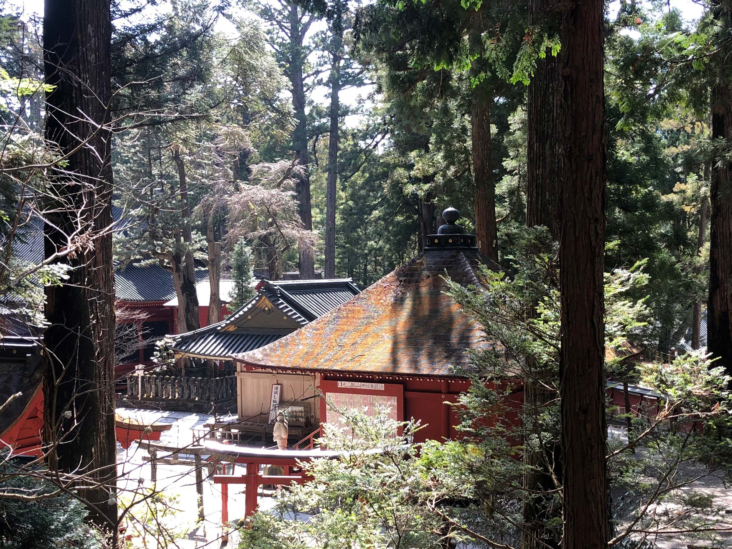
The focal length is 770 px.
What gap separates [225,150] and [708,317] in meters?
18.0

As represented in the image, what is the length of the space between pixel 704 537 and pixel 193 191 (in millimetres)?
22684

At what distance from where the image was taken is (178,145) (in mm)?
24156

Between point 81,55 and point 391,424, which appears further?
point 81,55

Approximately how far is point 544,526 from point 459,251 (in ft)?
21.3

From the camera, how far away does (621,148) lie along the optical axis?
59.3 ft

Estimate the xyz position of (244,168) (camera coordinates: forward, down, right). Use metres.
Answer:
(37.90, -5.11, -5.86)

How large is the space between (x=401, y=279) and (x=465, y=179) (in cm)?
746

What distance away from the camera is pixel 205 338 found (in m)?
20.9

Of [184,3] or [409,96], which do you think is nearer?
[409,96]

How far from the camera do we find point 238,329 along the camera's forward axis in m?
21.1

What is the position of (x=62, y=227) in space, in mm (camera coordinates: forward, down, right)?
(8142, -470, -3115)

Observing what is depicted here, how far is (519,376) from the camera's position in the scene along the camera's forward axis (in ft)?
23.7

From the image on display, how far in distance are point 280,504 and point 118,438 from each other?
11.0 m

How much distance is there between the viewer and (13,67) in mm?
11803

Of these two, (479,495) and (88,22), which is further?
(88,22)

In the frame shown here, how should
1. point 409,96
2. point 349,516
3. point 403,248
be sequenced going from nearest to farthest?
point 349,516
point 409,96
point 403,248

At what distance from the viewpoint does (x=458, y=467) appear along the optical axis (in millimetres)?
6451

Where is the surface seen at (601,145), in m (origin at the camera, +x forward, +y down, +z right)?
(4.37, -0.74, 1.35)

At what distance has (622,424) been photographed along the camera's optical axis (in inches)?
704

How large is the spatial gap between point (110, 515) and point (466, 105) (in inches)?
430

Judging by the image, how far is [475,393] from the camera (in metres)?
6.98

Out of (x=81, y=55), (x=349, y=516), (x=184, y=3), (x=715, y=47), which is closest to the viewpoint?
(x=349, y=516)
